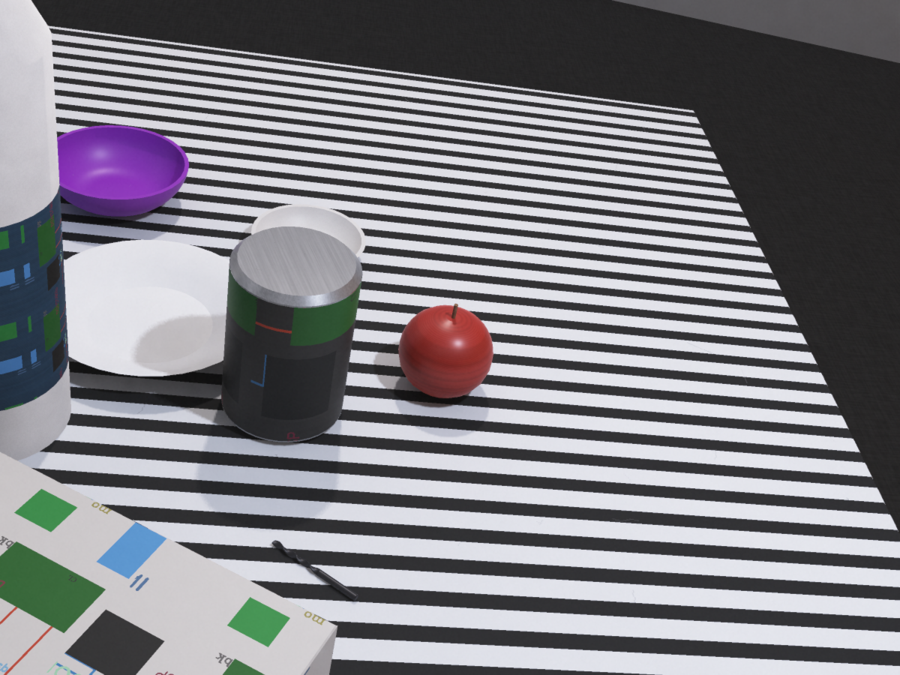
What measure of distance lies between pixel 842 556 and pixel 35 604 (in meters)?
0.456

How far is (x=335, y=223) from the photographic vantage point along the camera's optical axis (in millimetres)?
832

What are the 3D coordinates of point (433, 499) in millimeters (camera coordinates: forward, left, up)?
(650, 9, -94)

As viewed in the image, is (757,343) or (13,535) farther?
(757,343)

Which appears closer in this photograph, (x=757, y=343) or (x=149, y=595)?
(x=149, y=595)

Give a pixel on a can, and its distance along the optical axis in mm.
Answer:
[289, 332], 607 mm

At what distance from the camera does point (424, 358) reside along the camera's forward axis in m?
0.686

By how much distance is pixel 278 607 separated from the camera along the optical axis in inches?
19.89

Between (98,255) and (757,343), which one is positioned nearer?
(98,255)

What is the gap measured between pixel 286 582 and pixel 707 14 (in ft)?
10.954

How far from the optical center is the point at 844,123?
315.5 centimetres

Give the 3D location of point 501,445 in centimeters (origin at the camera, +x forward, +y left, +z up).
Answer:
(69.5, -3.2, -6.7)

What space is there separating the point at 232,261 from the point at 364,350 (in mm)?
152

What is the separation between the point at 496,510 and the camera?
651mm

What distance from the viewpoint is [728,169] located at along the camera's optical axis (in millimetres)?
2812

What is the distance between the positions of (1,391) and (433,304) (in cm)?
31.3

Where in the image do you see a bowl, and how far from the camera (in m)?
[119,169], 0.851 m

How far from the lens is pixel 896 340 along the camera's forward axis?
7.686ft

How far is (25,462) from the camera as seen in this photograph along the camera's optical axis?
0.618m
